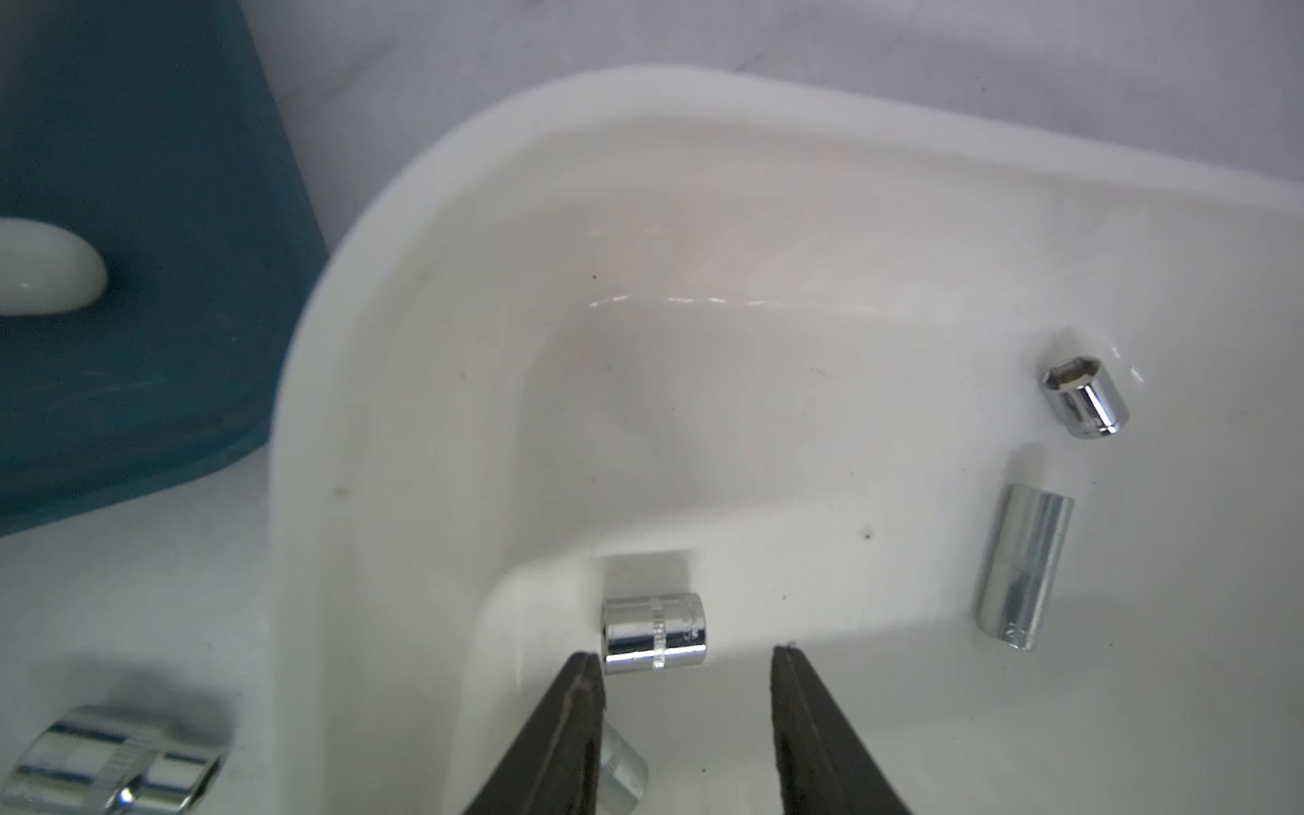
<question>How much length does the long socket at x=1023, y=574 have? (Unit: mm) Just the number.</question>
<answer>48</answer>
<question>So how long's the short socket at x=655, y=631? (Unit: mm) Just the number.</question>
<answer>28</answer>
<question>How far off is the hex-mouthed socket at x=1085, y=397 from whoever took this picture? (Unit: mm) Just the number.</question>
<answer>138</answer>
